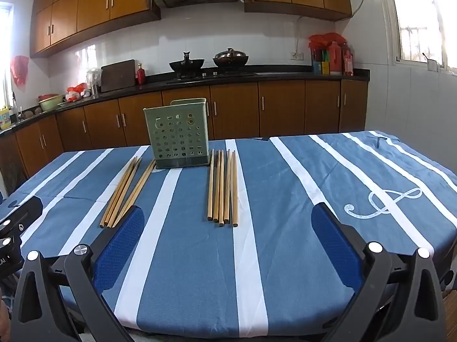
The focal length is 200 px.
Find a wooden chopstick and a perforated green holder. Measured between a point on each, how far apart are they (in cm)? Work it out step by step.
Wooden chopstick: at (211, 168), depth ≈ 43.2 cm
Perforated green holder: at (178, 135), depth ≈ 42.9 cm
Offset across the image ≈ 10.0 cm
Depth offset = 43.2 - 42.9 = 0.3 cm
Distance = √(offset across the image² + depth offset²) = √(10.0² + 0.3²) = 10.0 cm
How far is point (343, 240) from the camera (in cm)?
7.0
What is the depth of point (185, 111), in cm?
40.7
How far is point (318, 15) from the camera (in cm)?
173.7
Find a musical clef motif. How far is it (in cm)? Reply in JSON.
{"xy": [361, 216], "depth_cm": 25.3}
